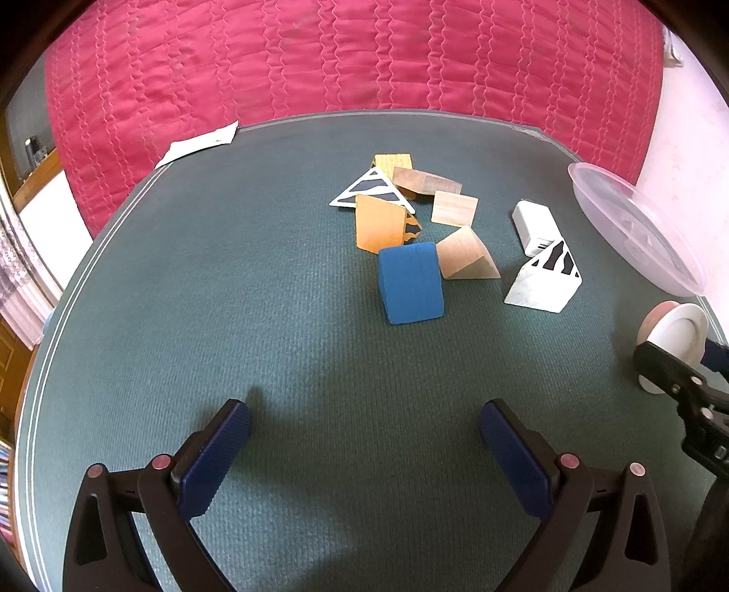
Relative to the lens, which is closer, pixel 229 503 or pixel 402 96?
pixel 229 503

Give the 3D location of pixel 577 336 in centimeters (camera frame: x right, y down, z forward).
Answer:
(12.8, 1.0, 13.4)

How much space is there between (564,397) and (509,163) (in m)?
0.302

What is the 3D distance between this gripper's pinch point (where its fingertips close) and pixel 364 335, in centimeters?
2.8

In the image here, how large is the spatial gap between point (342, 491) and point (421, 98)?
60.9cm

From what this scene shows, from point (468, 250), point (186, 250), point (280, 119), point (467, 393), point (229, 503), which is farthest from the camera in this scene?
point (280, 119)

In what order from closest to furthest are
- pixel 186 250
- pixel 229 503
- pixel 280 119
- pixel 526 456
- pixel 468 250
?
pixel 526 456 < pixel 229 503 < pixel 468 250 < pixel 186 250 < pixel 280 119

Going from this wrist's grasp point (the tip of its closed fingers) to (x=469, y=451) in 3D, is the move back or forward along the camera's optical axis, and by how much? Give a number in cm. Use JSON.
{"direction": "back", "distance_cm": 2.7}

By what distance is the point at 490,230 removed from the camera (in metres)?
0.190

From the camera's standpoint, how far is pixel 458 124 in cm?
37.8

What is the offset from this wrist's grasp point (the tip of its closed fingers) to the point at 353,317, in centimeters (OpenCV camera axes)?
(-0.6, -3.6, 1.3)

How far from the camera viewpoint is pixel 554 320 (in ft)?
0.464

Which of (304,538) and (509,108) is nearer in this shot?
(304,538)

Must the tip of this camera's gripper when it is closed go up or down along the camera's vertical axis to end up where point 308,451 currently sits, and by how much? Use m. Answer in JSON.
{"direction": "down", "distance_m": 0.019}

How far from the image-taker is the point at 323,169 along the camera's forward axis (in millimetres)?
250

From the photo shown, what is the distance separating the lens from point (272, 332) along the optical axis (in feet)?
0.453

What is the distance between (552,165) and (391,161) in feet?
0.975

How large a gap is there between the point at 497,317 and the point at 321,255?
0.365ft

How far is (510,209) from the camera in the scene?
0.211m

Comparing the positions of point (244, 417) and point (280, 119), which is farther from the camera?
point (280, 119)

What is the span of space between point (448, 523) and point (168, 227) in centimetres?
30.1

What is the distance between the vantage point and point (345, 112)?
0.404 metres

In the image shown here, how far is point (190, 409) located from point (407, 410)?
4.07 inches

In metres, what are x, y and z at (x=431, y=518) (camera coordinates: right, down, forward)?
(0.025, 0.078, 0.087)

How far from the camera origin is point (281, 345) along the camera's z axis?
13.4cm

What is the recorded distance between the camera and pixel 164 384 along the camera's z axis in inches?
4.68

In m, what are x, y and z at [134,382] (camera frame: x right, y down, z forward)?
(-0.133, 0.036, 0.118)
